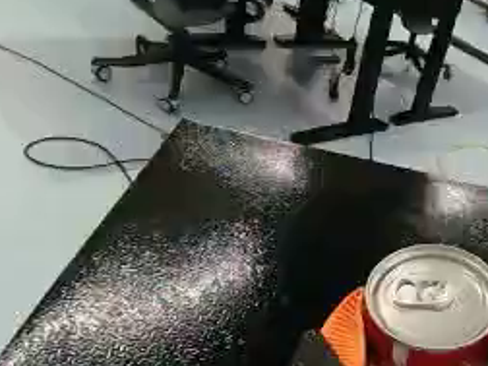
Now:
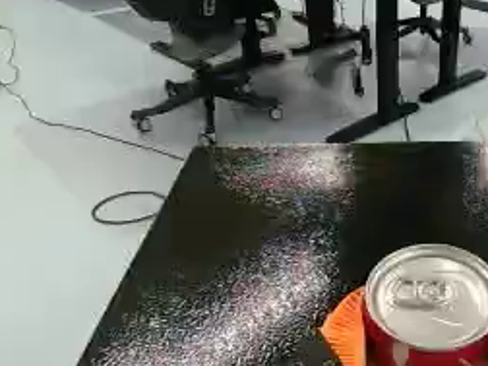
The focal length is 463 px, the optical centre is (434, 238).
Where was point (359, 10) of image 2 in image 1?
[352, 22]
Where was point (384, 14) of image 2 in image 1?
[376, 32]
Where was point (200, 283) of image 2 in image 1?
[171, 244]
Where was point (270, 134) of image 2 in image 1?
[237, 116]
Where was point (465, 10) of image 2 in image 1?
[451, 49]
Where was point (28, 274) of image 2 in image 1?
out of view
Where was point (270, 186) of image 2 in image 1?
[249, 173]
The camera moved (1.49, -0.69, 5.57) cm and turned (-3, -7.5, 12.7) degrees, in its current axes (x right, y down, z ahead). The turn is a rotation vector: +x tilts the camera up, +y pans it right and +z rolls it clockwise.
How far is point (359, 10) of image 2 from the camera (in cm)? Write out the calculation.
Match in image 1: (352, 22)
Lens distortion: small
Corrected for the turn = (352, 22) rotated by (3, 7.5, -12.7) degrees = (364, 14)
Disparity in x = 364 - 359 = 5 px, too small to triangulate
Estimated depth ~ 378.0 cm
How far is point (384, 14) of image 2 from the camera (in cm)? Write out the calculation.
Match in image 1: (376, 32)
Lens distortion: small
Corrected for the turn = (376, 32) rotated by (3, 7.5, -12.7) degrees = (389, 17)
Disparity in x = 389 - 384 = 5 px, too small to triangulate
Estimated depth ~ 198.7 cm
